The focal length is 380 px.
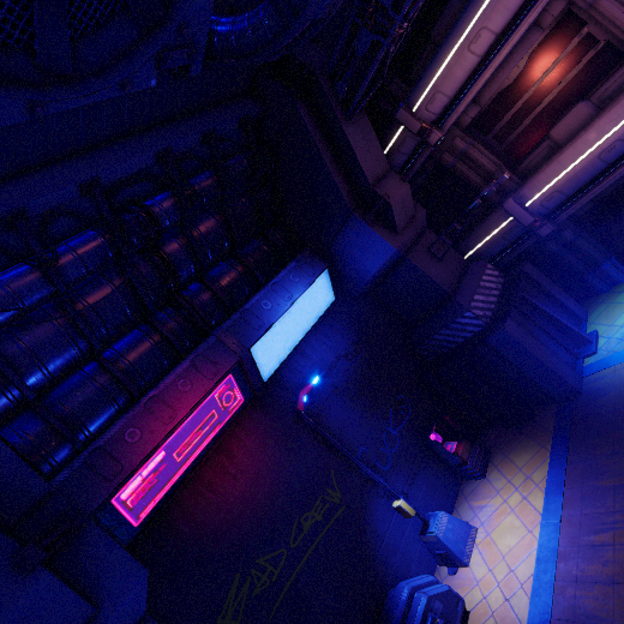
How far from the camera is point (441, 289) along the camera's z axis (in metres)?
12.3

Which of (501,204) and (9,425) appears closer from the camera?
(9,425)

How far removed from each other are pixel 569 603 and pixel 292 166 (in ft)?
40.3

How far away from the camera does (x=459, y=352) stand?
12.7 meters

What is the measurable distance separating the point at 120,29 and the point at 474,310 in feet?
35.3

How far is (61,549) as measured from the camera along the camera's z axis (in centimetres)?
508

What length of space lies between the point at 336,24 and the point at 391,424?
13.1m

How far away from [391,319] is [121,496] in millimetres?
10609

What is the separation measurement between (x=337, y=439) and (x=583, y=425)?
21.0ft

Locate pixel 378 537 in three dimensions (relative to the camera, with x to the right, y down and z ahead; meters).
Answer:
(1.80, 6.12, 10.28)

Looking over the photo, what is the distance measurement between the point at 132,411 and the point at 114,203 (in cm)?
468

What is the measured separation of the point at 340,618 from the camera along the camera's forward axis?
8.88 metres

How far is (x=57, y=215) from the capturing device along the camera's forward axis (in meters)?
7.37

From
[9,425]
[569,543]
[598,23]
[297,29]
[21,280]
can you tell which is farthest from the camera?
[598,23]

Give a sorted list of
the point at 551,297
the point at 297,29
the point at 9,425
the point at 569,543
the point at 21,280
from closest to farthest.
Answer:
the point at 297,29 < the point at 21,280 < the point at 9,425 < the point at 569,543 < the point at 551,297

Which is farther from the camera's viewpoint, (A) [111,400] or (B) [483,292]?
(B) [483,292]

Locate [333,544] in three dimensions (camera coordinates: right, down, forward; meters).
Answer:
(0.53, 5.97, 9.69)

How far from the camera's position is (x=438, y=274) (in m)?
12.5

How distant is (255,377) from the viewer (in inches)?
419

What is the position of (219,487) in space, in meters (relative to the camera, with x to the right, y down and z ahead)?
(-2.29, 4.33, 9.25)

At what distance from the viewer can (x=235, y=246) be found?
38.0 ft

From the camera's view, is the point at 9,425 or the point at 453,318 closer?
the point at 9,425

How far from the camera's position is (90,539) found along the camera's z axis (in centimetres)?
526
